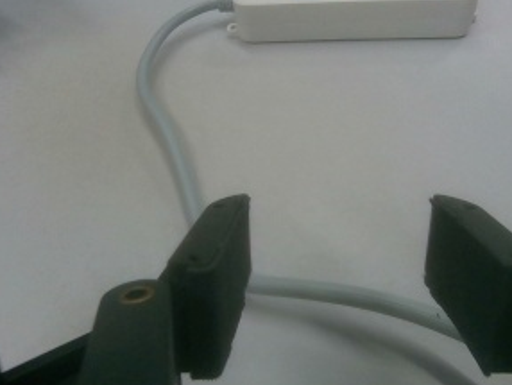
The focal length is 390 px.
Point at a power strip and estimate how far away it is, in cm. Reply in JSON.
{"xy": [285, 11], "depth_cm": 26.2}
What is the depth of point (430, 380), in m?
0.133
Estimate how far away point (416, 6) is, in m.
0.257
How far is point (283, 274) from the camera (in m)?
0.161
